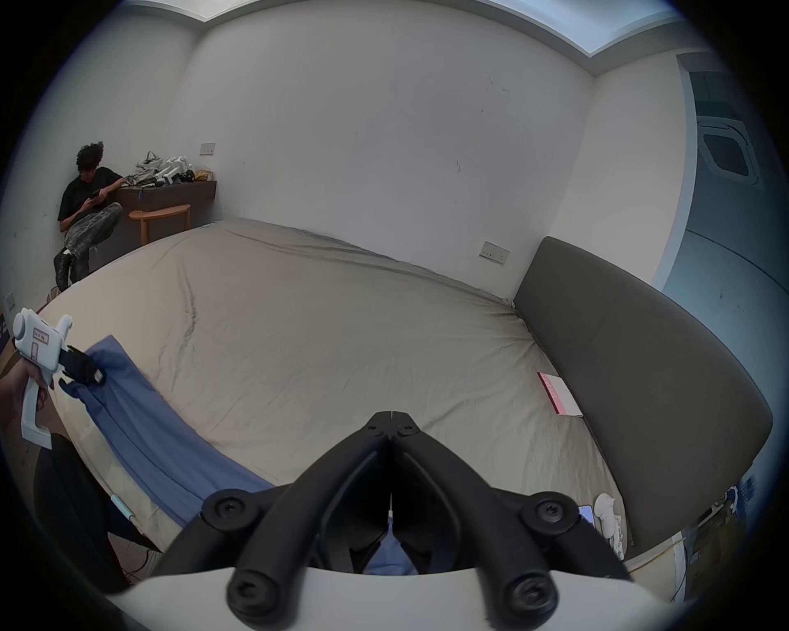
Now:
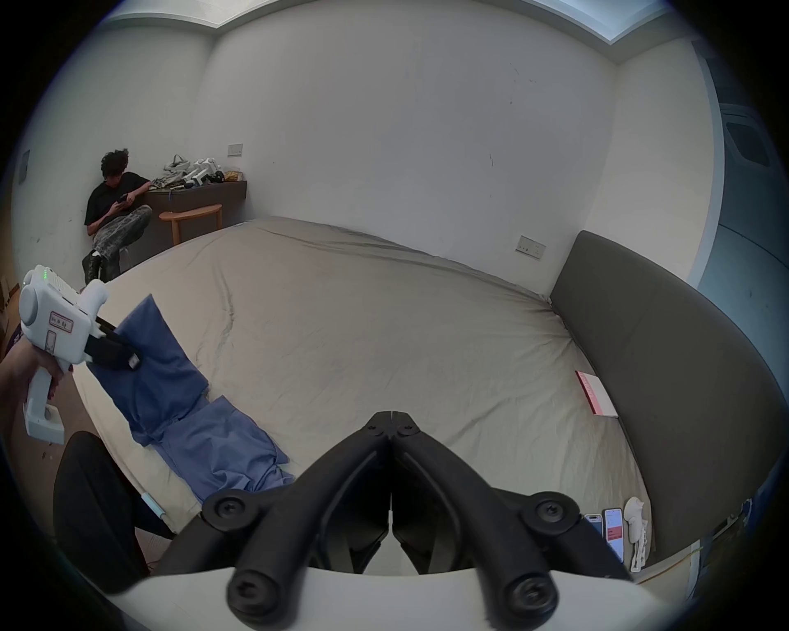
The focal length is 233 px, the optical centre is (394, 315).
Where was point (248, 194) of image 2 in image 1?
[217, 195]
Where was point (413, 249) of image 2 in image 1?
[377, 254]
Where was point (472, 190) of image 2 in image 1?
[438, 196]
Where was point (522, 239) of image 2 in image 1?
[486, 245]
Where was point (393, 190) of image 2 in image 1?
[359, 195]
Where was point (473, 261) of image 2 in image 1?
[437, 266]
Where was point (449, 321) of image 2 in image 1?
[409, 325]
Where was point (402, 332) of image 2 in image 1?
[361, 335]
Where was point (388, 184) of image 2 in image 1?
[354, 189]
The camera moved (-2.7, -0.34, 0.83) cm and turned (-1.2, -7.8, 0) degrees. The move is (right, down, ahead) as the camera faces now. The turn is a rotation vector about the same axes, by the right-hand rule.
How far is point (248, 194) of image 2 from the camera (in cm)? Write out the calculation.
Same point in image 1: (217, 195)
Lens distortion: too large to triangulate
Depth ≈ 139.6 cm
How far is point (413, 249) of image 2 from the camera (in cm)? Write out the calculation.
Same point in image 1: (377, 254)
Lens distortion: small
Corrected for the turn = (377, 254) rotated by (1.2, 7.8, 0) degrees = (409, 249)
Disparity in x = 409 − 413 = -4 px, too small to triangulate
Depth ≈ 134.5 cm
